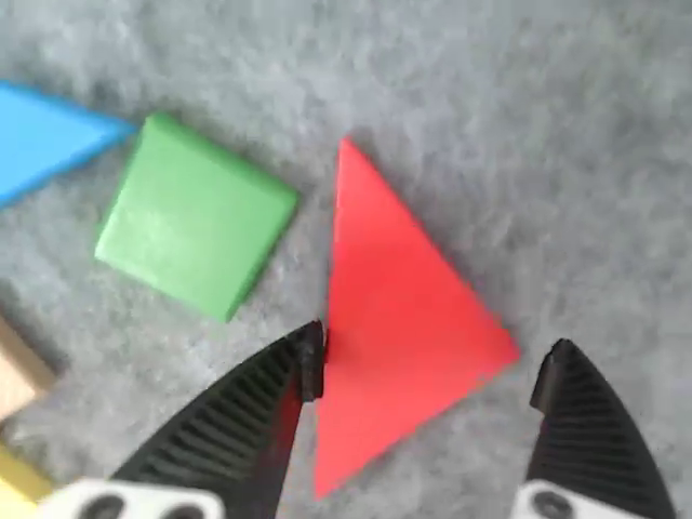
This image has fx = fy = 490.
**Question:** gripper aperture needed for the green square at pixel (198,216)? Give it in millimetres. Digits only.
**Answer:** 35

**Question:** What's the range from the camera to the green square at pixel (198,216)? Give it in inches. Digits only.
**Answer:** 4

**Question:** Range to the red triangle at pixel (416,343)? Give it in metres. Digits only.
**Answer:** 0.12

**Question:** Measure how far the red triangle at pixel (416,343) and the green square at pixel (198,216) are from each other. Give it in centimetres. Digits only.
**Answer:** 6

